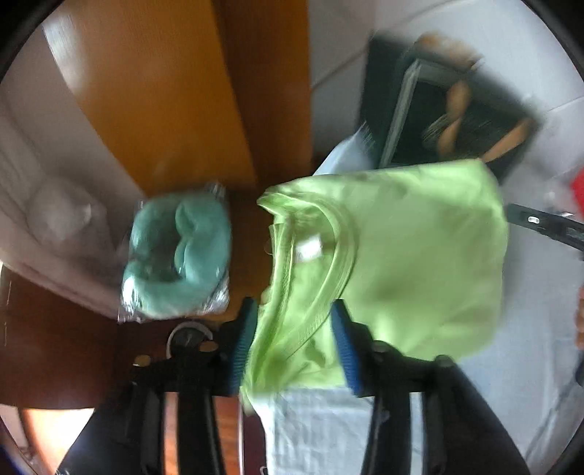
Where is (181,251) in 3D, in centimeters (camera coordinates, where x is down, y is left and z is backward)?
(1.6, 21.4, -39.3)

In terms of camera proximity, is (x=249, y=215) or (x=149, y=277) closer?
(x=149, y=277)

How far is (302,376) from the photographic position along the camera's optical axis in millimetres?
118

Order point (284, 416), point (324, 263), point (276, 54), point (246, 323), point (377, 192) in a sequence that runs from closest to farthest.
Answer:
point (246, 323) < point (324, 263) < point (377, 192) < point (284, 416) < point (276, 54)

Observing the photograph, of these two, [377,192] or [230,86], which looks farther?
[230,86]

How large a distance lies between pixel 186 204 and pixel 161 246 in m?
0.108

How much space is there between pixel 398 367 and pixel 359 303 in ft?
0.221

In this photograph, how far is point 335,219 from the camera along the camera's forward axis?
136 mm

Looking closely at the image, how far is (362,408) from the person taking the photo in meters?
0.183

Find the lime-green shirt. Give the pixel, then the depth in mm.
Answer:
[402, 263], 137 mm

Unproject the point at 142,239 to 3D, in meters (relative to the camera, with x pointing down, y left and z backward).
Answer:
(-0.009, 0.341, -0.424)

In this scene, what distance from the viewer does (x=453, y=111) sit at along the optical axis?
21.1cm

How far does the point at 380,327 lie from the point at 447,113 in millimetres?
298

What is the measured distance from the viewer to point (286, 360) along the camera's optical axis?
12.0 cm

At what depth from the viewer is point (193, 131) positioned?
0.361m

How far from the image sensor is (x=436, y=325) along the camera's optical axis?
0.121 m

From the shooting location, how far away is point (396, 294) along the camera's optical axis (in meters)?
0.129

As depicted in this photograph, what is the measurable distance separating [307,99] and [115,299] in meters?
1.078
